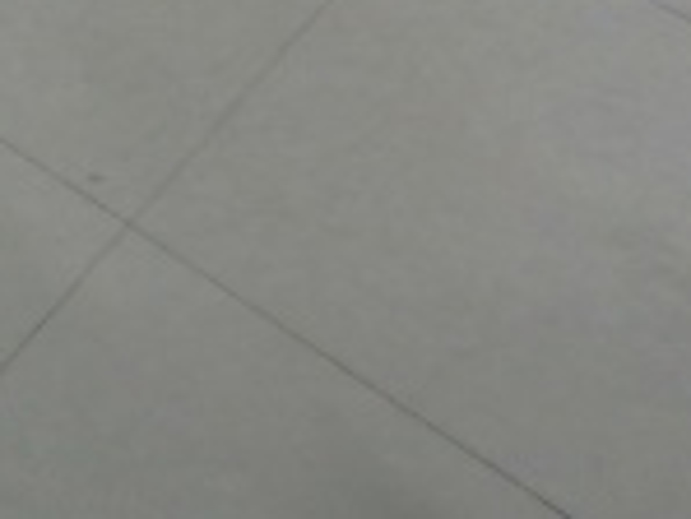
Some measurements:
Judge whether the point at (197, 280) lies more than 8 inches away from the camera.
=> no
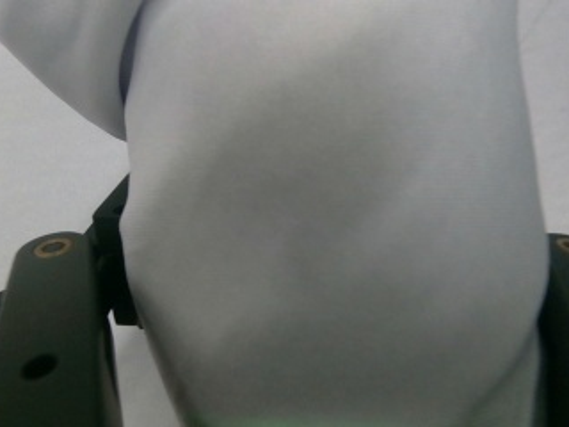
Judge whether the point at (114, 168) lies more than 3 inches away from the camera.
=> yes
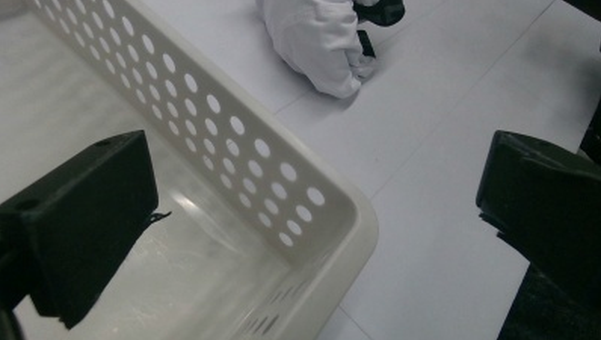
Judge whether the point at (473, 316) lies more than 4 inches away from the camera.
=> yes
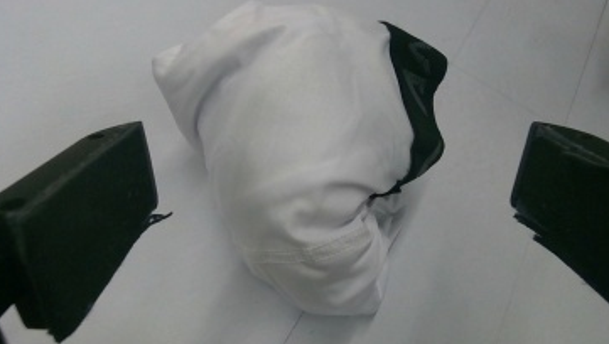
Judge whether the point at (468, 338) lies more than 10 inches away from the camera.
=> no
